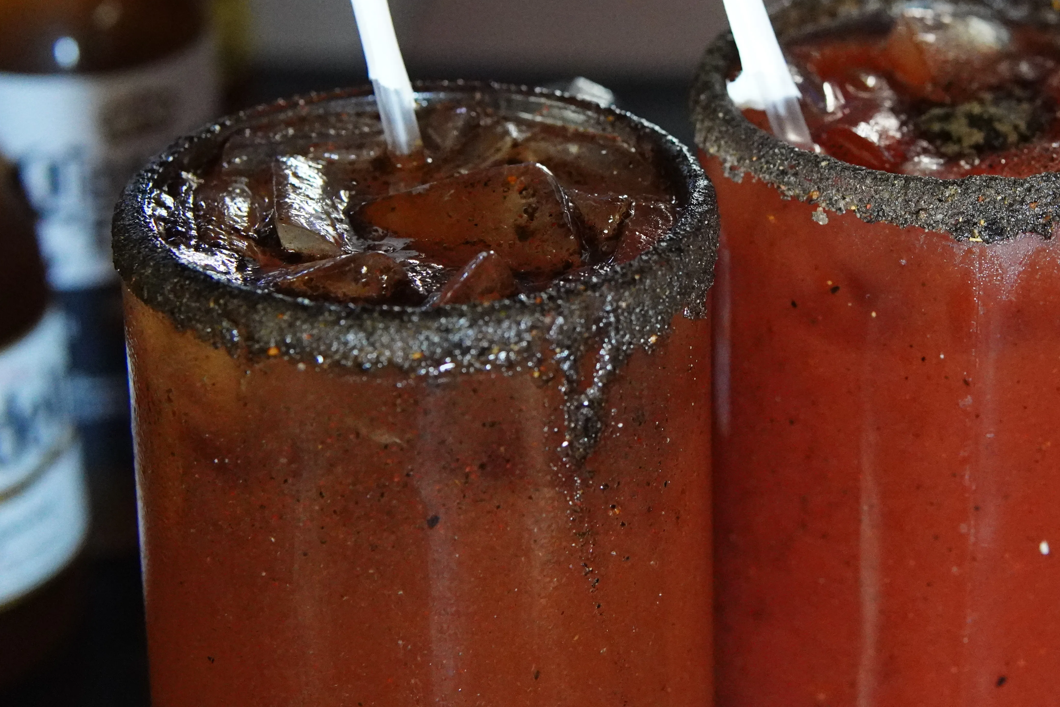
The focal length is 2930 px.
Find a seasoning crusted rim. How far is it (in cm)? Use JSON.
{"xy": [450, 328], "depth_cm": 42.8}
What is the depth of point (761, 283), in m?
0.498
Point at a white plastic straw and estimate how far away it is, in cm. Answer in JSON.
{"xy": [372, 13], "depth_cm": 48.7}
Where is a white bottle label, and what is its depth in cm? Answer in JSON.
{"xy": [92, 147], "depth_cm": 64.5}
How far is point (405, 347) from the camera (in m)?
0.428
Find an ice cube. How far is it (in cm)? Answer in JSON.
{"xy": [484, 219], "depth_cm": 46.8}
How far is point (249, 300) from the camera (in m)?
0.432
